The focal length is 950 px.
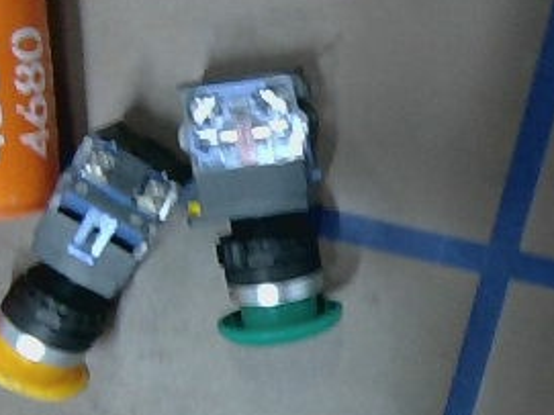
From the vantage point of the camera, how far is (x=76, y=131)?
0.306 meters

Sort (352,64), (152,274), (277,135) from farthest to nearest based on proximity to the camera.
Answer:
(152,274) → (352,64) → (277,135)

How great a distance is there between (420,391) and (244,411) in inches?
2.36

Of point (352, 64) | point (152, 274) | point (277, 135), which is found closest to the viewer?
point (277, 135)

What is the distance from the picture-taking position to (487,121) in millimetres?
288

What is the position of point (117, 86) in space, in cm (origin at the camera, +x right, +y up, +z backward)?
(-4.8, 3.7, -30.1)

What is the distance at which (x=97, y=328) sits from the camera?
0.293 metres

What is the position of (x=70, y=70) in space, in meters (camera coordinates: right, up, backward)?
(-0.062, 0.042, -0.302)

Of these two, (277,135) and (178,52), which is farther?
(178,52)

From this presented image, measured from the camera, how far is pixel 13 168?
0.271 m

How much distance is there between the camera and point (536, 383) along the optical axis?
1.008 ft

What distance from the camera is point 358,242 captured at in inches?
11.96

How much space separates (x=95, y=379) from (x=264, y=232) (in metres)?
0.092

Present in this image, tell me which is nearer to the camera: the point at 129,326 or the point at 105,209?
the point at 105,209

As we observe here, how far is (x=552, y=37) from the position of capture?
0.279 meters

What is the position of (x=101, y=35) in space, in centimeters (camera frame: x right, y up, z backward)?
(-5.2, 5.2, -29.8)

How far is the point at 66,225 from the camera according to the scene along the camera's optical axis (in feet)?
0.902

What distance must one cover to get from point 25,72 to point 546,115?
151 mm

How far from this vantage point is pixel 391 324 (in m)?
0.309

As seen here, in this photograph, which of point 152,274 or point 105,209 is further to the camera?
point 152,274

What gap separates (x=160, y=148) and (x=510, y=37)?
0.111 meters

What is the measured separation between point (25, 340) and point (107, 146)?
0.062 metres

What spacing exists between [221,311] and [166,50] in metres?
0.086
